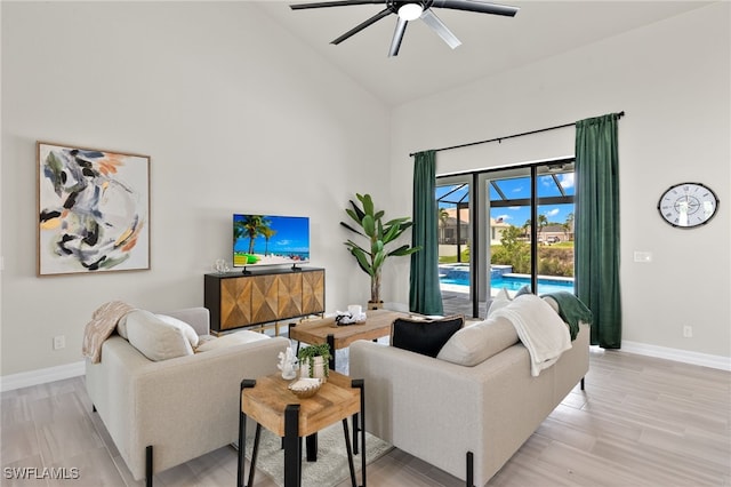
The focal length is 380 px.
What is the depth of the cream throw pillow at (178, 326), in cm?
260.6
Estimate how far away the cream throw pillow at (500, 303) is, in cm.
297.7
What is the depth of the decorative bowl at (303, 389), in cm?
168.7
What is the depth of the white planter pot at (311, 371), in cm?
180.2
